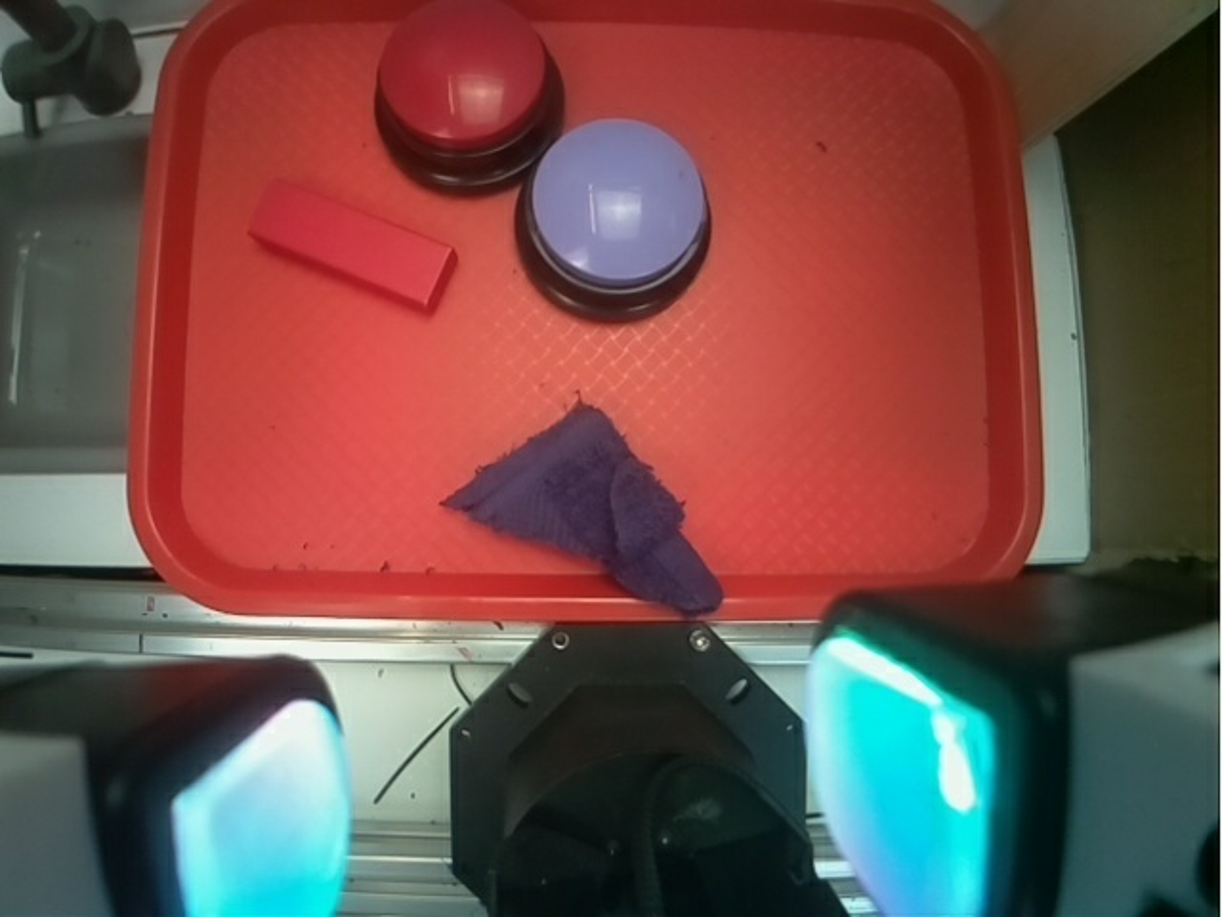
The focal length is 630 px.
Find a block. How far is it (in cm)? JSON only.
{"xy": [354, 247], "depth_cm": 26.6}
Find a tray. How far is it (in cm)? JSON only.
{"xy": [879, 440], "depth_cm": 28.4}
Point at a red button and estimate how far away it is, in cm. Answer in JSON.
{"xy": [463, 86], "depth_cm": 25.4}
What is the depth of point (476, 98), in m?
0.255
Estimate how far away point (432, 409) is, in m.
0.279
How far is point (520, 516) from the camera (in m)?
0.263
